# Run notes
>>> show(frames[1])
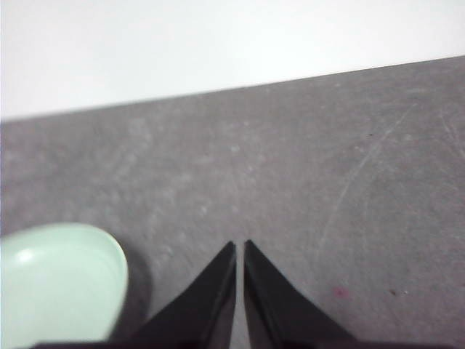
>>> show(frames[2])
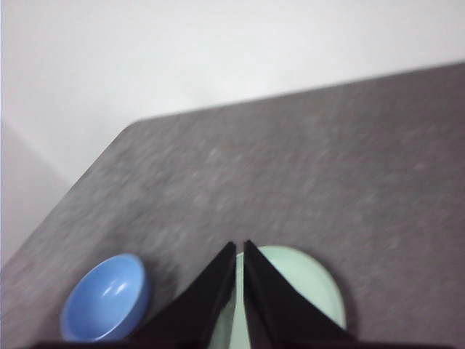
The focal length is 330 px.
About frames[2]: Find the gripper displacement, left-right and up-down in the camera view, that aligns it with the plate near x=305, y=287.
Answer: Right 83mm / down 209mm.
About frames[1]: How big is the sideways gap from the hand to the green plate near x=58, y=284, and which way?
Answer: Left 166mm.
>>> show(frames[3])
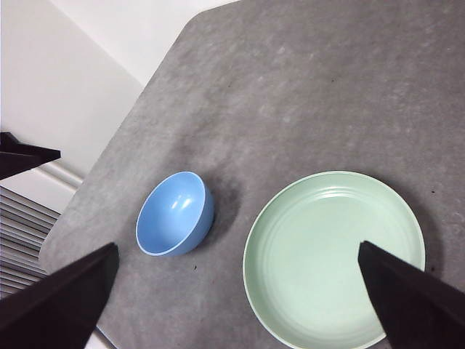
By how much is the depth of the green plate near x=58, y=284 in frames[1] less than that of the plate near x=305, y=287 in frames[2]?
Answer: 108mm.
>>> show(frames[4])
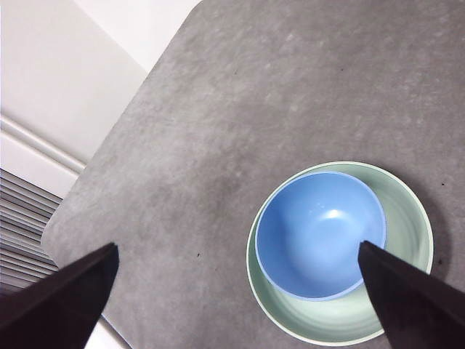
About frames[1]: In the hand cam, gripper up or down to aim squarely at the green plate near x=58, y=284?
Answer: Down.
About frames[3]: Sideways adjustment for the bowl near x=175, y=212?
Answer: Left 104mm.
